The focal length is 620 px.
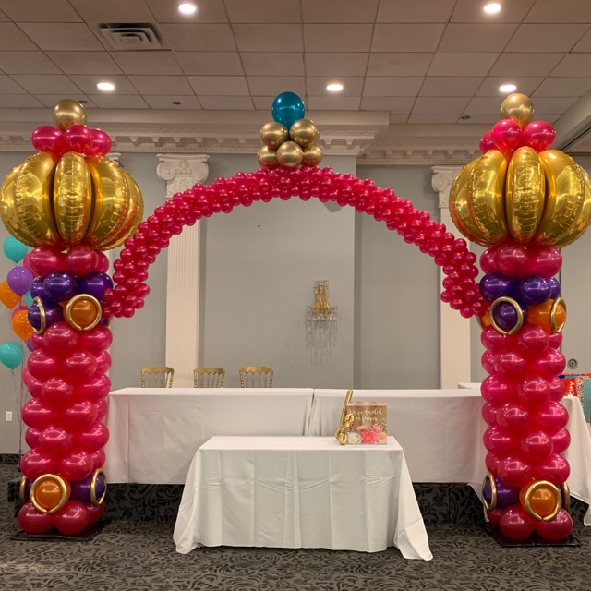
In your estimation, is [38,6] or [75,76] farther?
[75,76]

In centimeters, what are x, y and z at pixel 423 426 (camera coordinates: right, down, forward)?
(87, 89, 421)

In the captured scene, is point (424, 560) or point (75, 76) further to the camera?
point (75, 76)

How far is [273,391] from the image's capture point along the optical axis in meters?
4.32

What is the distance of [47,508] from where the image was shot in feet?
12.6

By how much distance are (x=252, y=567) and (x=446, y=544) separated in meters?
1.22

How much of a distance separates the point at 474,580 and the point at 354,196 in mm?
2563

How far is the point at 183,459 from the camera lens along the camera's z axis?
421 cm

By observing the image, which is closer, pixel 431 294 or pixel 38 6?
pixel 38 6

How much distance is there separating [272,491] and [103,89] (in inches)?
175

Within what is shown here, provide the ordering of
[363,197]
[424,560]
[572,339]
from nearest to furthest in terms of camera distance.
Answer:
[424,560] < [363,197] < [572,339]

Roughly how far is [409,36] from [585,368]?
4.58 meters

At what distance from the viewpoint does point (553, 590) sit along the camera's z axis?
9.96ft

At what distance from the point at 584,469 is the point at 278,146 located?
303 centimetres

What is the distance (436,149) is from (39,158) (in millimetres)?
4800

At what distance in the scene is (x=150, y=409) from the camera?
4.23m

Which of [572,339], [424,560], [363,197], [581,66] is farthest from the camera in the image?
[572,339]

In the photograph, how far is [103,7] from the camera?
4.56 m

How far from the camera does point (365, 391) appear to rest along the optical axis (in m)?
4.40

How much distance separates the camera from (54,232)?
3850mm

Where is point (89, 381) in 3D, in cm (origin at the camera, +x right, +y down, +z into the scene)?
(-134, 56, 400)

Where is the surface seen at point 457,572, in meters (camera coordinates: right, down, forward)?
(0.86, 1.47, 3.29)

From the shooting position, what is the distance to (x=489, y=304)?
4.04 m
